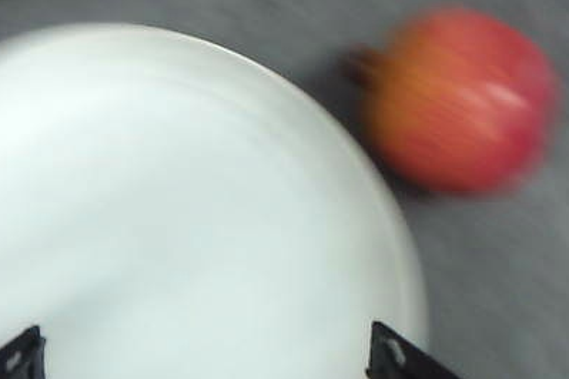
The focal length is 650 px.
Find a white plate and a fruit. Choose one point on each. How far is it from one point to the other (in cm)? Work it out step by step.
White plate: at (121, 187), depth ≈ 27.6 cm
Fruit: at (461, 99), depth ≈ 25.9 cm
Offset across the image ≈ 14.2 cm
Depth offset = 27.6 − 25.9 = 1.7 cm
Straight-line distance = √(offset across the image² + depth offset²) = √(14.2² + 1.7²) = 14.3 cm
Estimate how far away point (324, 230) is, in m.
0.292
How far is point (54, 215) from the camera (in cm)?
26.3
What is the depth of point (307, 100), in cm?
30.9
